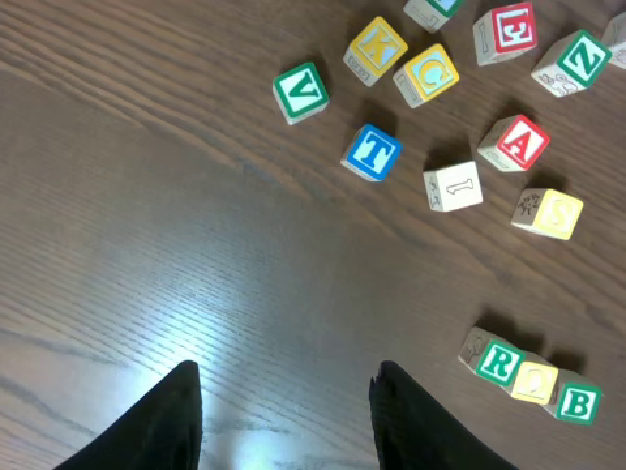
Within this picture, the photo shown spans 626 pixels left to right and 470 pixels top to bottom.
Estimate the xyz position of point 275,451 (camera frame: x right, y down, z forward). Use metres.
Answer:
(-0.032, 0.180, 0.351)

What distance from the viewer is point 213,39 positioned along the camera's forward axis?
30.8 centimetres

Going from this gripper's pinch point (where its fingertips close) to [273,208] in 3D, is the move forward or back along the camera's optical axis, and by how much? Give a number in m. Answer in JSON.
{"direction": "forward", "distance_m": 0.232}

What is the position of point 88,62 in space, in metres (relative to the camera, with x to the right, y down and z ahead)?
(-0.167, -0.128, 0.302)

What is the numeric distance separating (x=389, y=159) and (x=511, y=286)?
0.151 meters

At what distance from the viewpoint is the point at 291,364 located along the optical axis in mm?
343

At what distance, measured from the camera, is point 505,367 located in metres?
0.327

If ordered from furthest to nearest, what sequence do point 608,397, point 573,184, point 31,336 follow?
1. point 608,397
2. point 573,184
3. point 31,336

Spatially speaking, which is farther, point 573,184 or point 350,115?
point 573,184

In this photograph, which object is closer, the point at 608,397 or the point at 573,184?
the point at 573,184

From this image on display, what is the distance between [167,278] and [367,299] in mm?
159

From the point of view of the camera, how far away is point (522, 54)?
1.034 feet

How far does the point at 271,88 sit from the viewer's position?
0.316m

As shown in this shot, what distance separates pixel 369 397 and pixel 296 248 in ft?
0.453

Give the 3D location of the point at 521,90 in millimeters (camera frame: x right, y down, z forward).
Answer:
(158, -110, 333)

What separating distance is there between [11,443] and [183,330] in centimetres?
17.5

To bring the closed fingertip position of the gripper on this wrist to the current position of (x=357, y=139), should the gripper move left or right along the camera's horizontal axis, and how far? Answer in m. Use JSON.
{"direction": "right", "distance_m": 0.038}

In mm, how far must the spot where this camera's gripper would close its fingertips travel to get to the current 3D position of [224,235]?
241

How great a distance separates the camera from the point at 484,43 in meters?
0.313

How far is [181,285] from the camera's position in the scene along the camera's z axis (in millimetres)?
327

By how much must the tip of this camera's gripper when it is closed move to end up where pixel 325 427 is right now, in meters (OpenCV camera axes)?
(0.017, 0.126, 0.257)

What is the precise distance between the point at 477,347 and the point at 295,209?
17.6 cm

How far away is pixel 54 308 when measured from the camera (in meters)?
0.320

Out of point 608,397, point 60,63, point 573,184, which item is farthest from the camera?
point 608,397

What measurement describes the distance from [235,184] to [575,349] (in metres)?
0.308

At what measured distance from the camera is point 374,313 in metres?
0.344

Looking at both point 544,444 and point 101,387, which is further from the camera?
point 544,444
